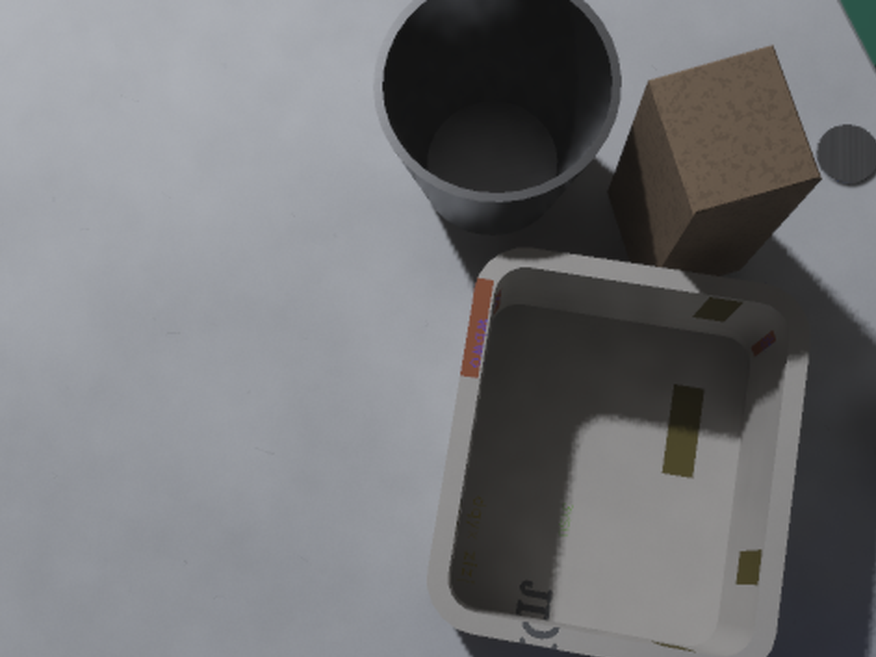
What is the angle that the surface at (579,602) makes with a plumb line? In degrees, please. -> 90°.
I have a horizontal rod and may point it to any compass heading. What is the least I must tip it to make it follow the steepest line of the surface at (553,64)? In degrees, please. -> 82°.
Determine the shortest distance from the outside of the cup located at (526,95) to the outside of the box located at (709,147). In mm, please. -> 6 mm.
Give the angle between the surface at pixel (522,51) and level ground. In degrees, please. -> 82°.
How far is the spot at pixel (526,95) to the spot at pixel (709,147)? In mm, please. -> 125 mm.
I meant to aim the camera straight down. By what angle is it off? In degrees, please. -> 11°.
